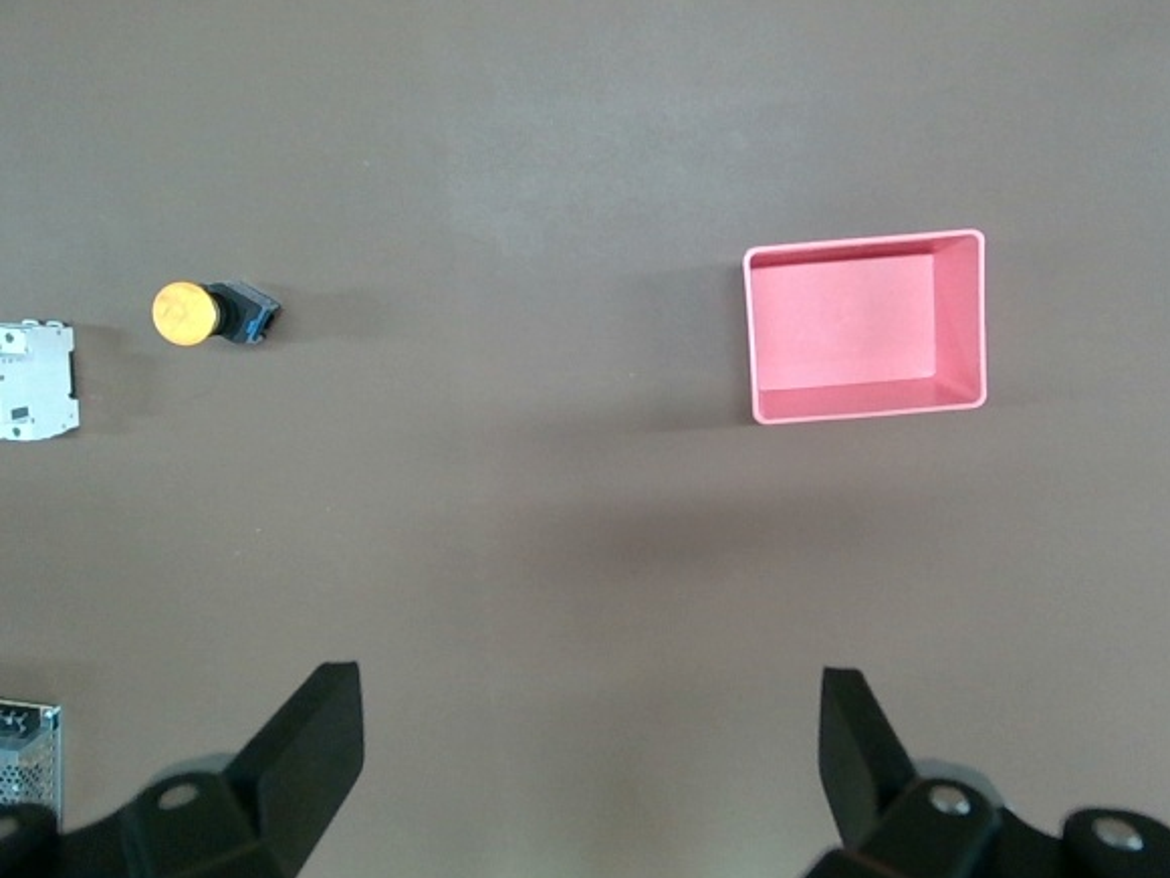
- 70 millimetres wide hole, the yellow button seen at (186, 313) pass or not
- yes
